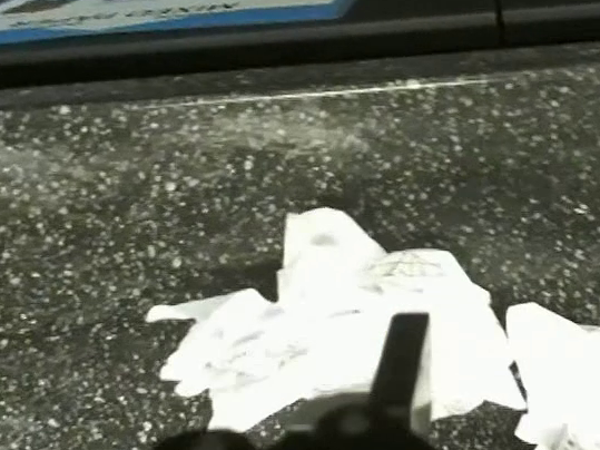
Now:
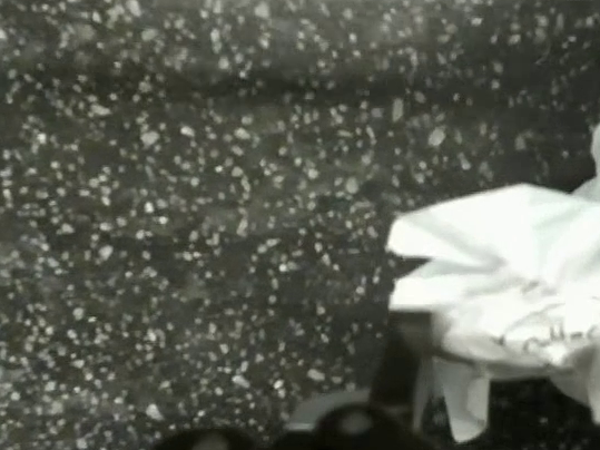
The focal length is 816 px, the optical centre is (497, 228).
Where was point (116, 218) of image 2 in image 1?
[5, 324]
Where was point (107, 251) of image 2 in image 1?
[4, 341]
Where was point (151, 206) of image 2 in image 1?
[25, 315]
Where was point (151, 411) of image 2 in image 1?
[51, 422]
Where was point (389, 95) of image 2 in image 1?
[144, 244]
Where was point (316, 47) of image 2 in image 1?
[98, 225]
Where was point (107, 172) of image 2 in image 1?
out of view
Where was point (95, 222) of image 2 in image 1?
out of view
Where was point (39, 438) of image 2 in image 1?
out of view
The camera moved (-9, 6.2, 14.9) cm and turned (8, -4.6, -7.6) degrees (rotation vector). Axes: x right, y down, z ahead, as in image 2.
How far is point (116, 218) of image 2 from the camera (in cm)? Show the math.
Same point in image 1: (5, 324)
Lens distortion: small
Corrected for the turn = (5, 324) rotated by (-8, 4.6, 7.6) degrees = (66, 374)
Disparity in y = 374 - 218 = 156 px
Pixels from centre = 374 - 228 = 146 px
Depth = (focal length * move down - pixels from centre * move ahead) / disparity = (816 * 6.2 - 146 * 14.9) / 156 = (5059.2 - 2175.4) / 156 = 2883.8 / 156 = 18.5 cm
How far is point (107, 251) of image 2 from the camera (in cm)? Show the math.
Same point in image 1: (4, 341)
Lens distortion: small
Corrected for the turn = (4, 341) rotated by (-8, 4.6, 7.6) degrees = (62, 391)
Disparity in y = 391 - 251 = 140 px
Pixels from centre = 391 - 228 = 163 px
Depth = (focal length * move down - pixels from centre * move ahead) / disparity = (816 * 6.2 - 163 * 14.9) / 140 = (5059.2 - 2428.7) / 140 = 2630.5 / 140 = 18.8 cm
